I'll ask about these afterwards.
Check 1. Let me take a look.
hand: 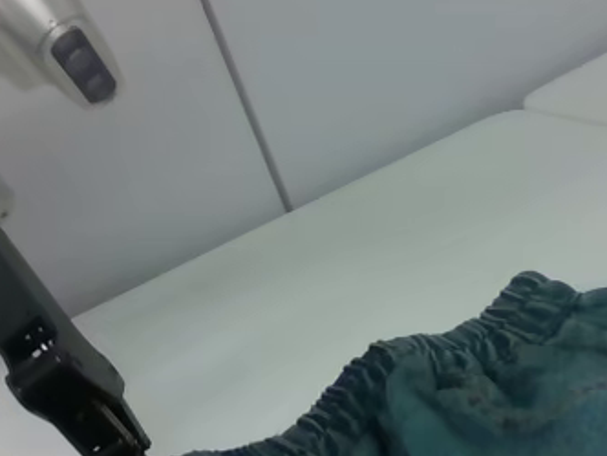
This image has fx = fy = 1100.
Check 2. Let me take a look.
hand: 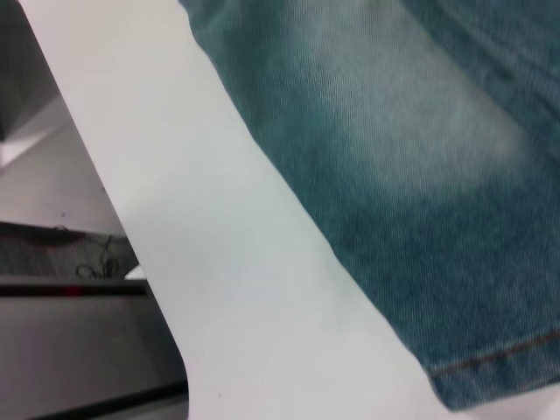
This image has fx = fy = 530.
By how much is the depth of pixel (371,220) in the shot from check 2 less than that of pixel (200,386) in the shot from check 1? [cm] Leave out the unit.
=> 37.5
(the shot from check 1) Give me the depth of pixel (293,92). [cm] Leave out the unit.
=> 81.8
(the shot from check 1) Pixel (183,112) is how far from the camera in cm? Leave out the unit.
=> 79.8
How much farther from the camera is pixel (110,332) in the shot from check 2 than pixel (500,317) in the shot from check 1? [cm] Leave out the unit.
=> 10.7
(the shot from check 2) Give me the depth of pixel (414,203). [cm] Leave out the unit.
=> 24.0
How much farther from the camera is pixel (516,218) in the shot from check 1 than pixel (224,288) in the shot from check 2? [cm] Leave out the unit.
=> 38.7
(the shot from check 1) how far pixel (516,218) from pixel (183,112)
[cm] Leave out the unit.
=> 26.1
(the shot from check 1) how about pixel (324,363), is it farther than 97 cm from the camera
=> No.
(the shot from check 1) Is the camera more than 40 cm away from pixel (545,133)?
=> Yes.
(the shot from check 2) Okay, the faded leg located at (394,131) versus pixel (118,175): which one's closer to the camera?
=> faded leg located at (394,131)
